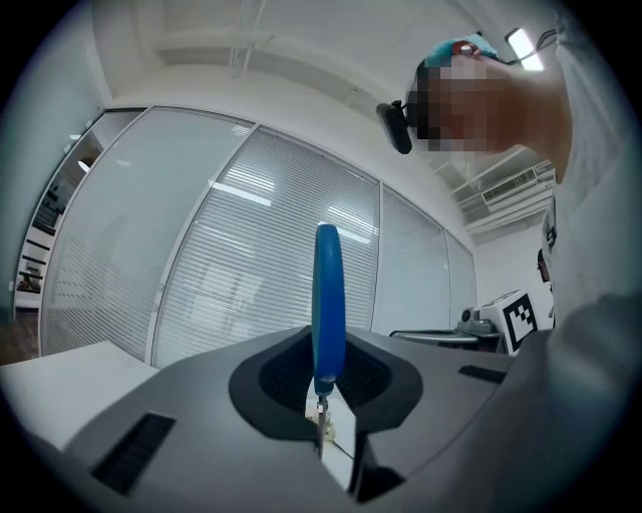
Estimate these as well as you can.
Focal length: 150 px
How much depth separates the blue handle seen at [328, 300] from the spot at pixel [280, 175]? Round it.
0.78 metres.
What is the distance between the camera and the spot at pixel [384, 211]? Round it.
1.13 metres.
Of the spot at pixel [427, 227] and the spot at pixel [198, 254], which sits deeper in the scene?
The spot at pixel [427, 227].
Check whether the distance from the camera to the spot at pixel [202, 206] is below 0.45 metres. Return a boolean.
False
From where this photo was taken, how far away is the spot at pixel [215, 330]? Round it.
0.54 metres.
From the camera's point of view, is the spot at pixel [227, 125] more than 1.5 metres away? Return a boolean.
False
